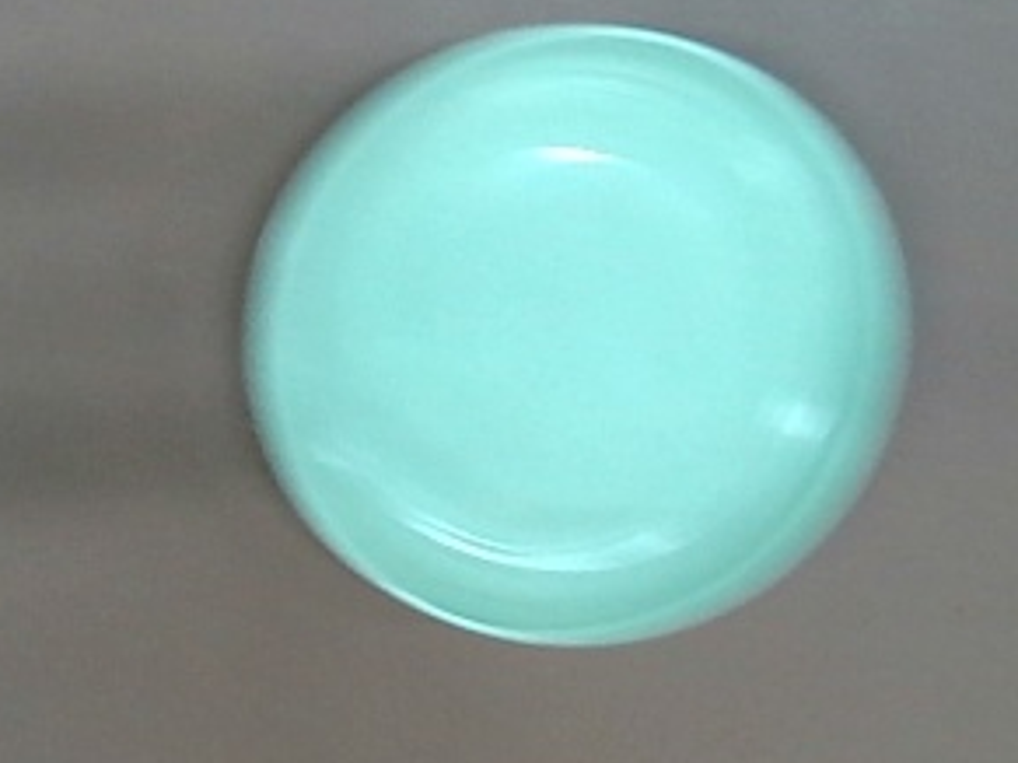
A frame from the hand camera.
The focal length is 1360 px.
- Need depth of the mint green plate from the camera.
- The depth is 43.8 centimeters.
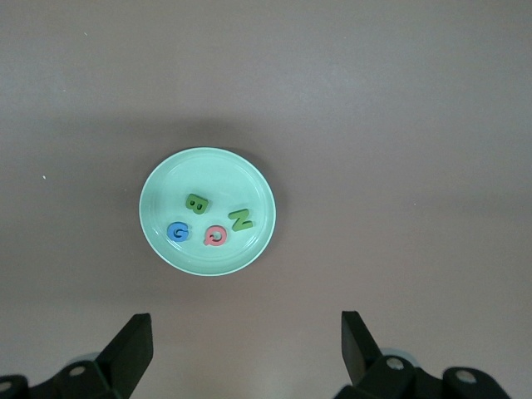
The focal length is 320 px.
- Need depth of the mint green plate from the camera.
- The depth is 47.3 centimeters.
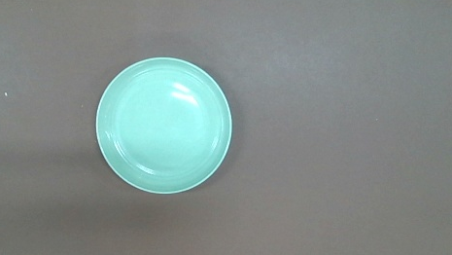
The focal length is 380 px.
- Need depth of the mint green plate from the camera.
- The depth is 56.7 centimeters.
